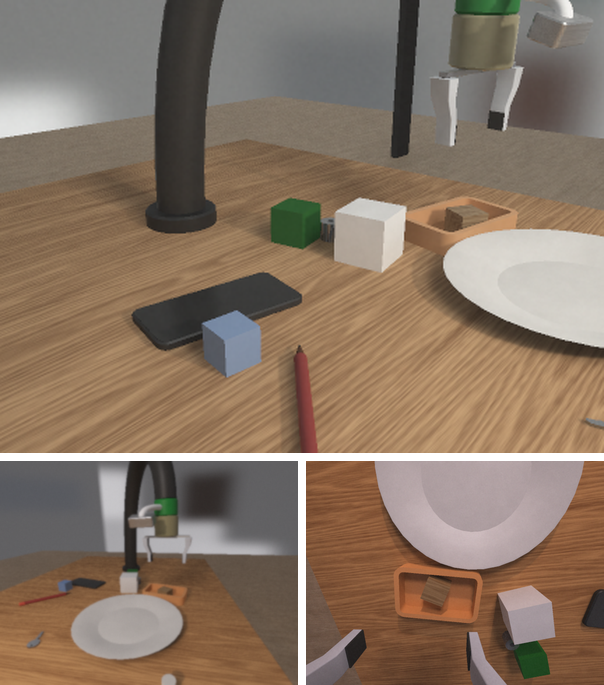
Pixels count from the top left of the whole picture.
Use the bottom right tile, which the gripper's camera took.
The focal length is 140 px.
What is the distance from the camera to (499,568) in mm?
235

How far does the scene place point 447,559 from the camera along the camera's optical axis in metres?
0.215

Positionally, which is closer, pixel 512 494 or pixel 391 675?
pixel 512 494

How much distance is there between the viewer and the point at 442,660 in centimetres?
29.8

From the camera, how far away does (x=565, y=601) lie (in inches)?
9.74

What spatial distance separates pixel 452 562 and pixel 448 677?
10.34 inches

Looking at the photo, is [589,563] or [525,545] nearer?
[525,545]

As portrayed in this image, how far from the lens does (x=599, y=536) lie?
21.4 centimetres

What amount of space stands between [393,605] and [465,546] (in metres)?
0.170

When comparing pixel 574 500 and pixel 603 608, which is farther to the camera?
pixel 603 608

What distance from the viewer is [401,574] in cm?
22.9

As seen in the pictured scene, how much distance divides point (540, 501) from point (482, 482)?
83 mm

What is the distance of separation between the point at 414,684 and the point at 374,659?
0.106 meters

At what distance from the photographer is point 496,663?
11.57 inches

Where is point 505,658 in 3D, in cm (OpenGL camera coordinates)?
(10.2, -17.3, -28.9)

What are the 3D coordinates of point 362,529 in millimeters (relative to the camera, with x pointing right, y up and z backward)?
(-147, 69, -226)

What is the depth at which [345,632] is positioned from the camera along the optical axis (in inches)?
11.29

